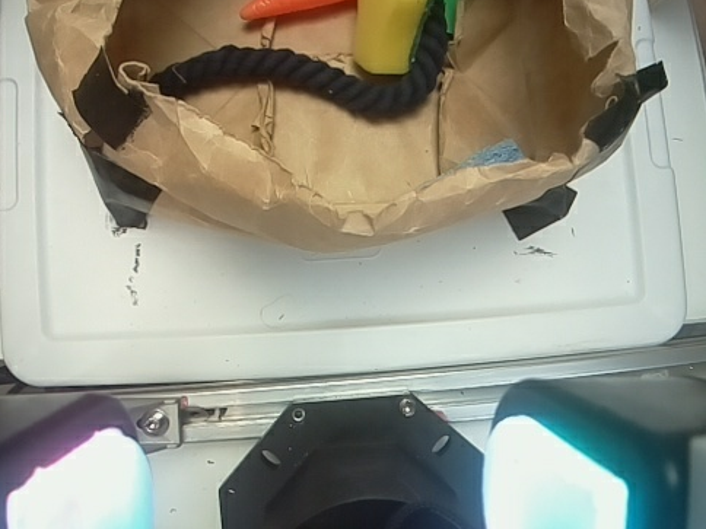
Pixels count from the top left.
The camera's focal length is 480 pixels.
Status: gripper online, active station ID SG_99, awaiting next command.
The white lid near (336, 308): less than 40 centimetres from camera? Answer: yes
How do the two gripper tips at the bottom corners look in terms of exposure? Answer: They are overexposed, with bright white glare and coloured tints.
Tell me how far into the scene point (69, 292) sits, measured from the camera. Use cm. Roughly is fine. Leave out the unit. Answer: 27
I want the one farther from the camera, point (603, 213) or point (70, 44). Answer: point (603, 213)
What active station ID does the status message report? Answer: SG_99
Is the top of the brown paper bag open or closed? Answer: Open
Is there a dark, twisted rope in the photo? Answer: Yes, a dark twisted rope is in view.
